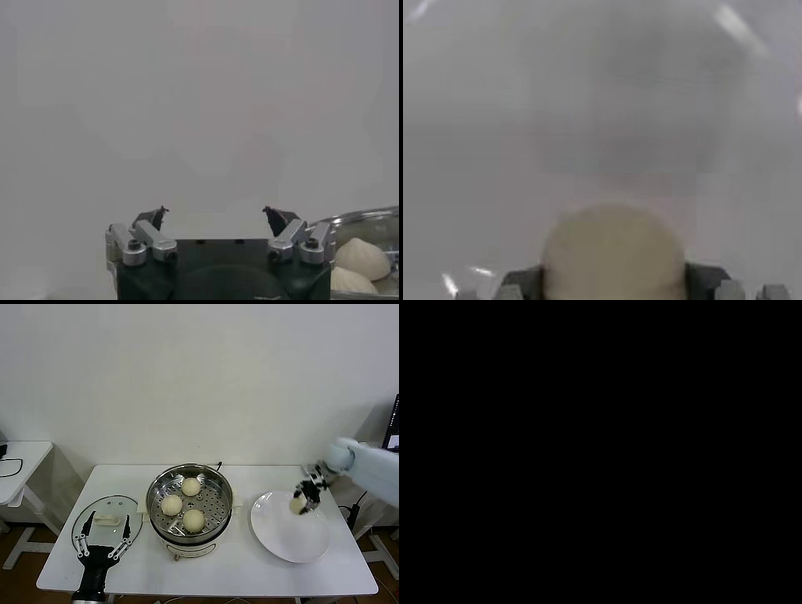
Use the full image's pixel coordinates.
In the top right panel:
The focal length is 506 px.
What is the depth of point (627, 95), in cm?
29.5
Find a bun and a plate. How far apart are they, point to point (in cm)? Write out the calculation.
Bun: pixel (613, 259), depth ≈ 22.1 cm
Plate: pixel (570, 94), depth ≈ 29.3 cm
Difference across the image ≈ 8.6 cm
Depth difference = 29.3 − 22.1 = 7.2 cm
Distance = √(difference across the image² + depth difference²) = √(8.6² + 7.2²) = 11.2 cm
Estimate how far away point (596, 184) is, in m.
0.295
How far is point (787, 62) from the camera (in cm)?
28.6
